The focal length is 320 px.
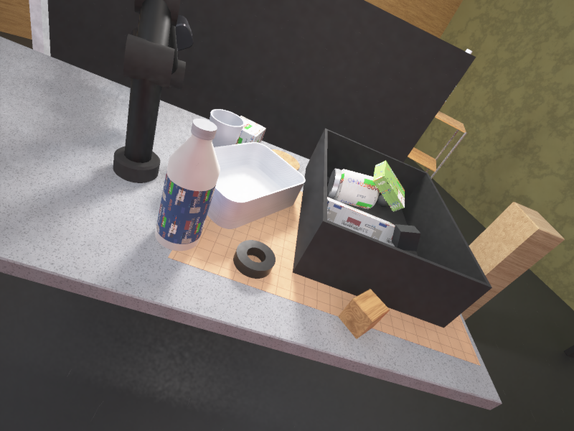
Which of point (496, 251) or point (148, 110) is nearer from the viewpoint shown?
point (148, 110)

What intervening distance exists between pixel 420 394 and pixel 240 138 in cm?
143.6

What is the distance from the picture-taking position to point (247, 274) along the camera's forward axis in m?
0.49

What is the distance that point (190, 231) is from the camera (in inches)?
18.21

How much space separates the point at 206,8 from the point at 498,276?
5.568 ft

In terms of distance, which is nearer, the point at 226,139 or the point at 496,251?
the point at 226,139

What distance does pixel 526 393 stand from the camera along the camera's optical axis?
173.9 centimetres

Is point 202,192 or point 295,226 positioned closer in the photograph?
point 202,192

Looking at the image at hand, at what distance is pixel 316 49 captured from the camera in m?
0.93

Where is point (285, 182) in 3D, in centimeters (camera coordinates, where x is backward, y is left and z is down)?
(-71.8, 0.4, -7.4)

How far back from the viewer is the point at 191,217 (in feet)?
1.46

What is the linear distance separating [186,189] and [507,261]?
64.62 inches

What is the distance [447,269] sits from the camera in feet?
1.64

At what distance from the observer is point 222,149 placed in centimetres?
65.2

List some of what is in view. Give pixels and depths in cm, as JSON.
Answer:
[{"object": "box", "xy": [389, 186], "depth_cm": 65.2}, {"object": "block", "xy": [363, 313], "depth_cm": 46.2}, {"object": "bin", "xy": [250, 181], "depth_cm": 70.0}]

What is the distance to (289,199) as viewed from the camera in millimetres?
660

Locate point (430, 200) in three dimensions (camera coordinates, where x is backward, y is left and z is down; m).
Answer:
(-0.765, -0.346, -0.036)

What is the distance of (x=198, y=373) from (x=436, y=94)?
4.128 ft
